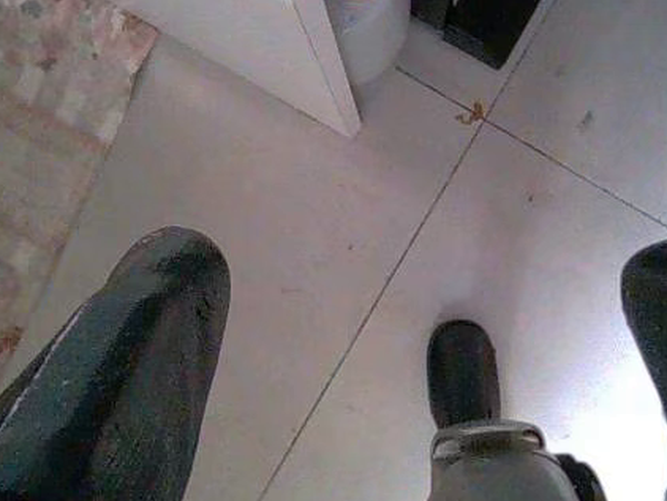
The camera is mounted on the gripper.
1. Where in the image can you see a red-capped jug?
The camera can't see the red-capped jug from here.
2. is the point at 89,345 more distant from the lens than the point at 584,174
no
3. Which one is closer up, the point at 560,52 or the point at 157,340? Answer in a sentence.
That's the point at 157,340.
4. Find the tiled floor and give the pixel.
353,239
